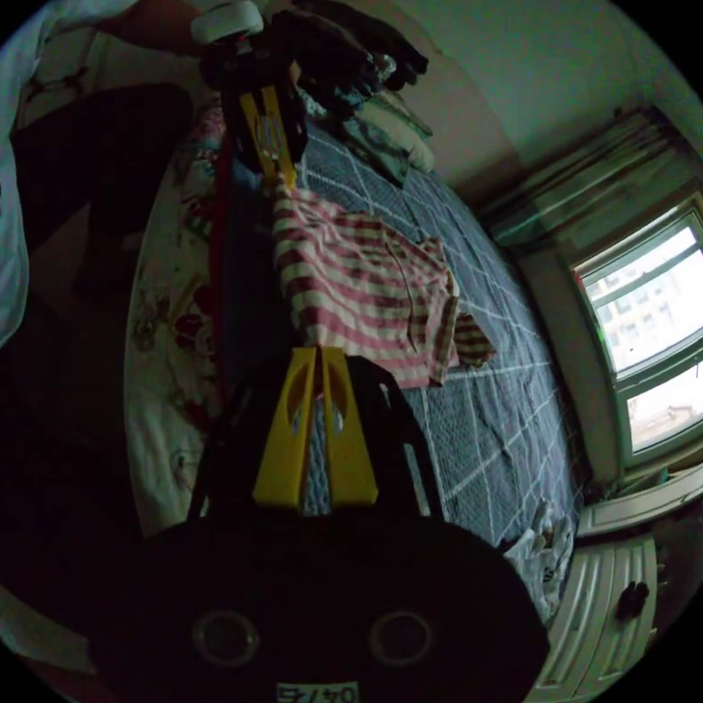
### How much further from the camera does the spot at pixel x=486, y=473 appear to be than the spot at pixel x=170, y=233? Tell me briefly.
About 8.6 inches.

### closer one? the spot at pixel x=441, y=317 / the spot at pixel x=512, y=451
Tell me briefly.
Closer: the spot at pixel x=441, y=317

### Camera-wise, the spot at pixel x=240, y=243 or the spot at pixel x=456, y=405, which is closer? Tell me briefly.
The nearer one is the spot at pixel x=240, y=243.

### How far from the camera would you say the spot at pixel x=316, y=142 is? Tell me briefly.
16.9 inches.

### If you stretched a string from the spot at pixel x=441, y=317 straight to the spot at pixel x=170, y=233, how long would it be? Tell me briefly.
Roughly 16.1 inches in a straight line.

